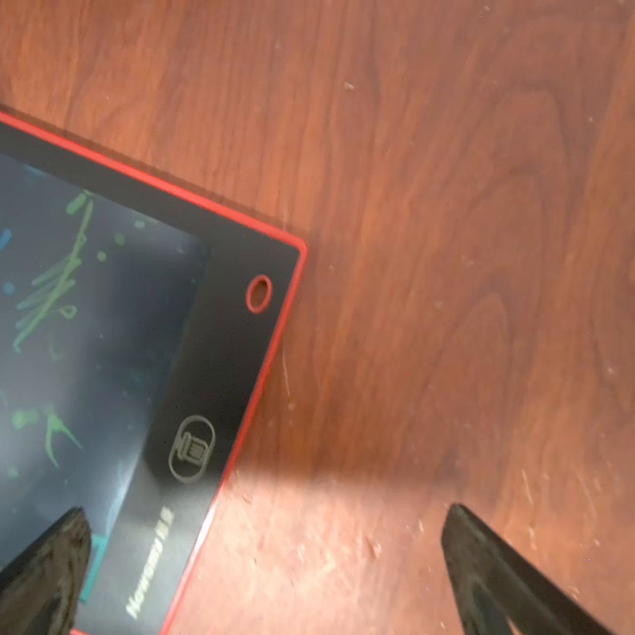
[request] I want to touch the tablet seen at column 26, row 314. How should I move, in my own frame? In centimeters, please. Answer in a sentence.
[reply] For the tool tip to get to the tablet seen at column 26, row 314, move it 8.3 centimeters to the left, 3.6 centimeters up and 4.6 centimeters forward.
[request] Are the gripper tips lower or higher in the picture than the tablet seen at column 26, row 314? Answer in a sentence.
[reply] The gripper tips are lower in the picture.
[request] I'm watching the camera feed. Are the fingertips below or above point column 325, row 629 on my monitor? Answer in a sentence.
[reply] The fingertips appear above point column 325, row 629 in the shot.
